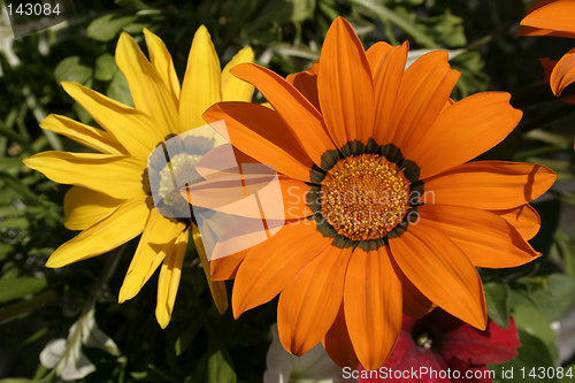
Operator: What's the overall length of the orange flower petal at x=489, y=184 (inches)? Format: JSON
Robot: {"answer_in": 1.0}
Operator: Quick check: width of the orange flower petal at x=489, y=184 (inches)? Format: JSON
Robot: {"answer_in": 0.4}
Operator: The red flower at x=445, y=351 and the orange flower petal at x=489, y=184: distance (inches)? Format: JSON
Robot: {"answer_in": 2.1}
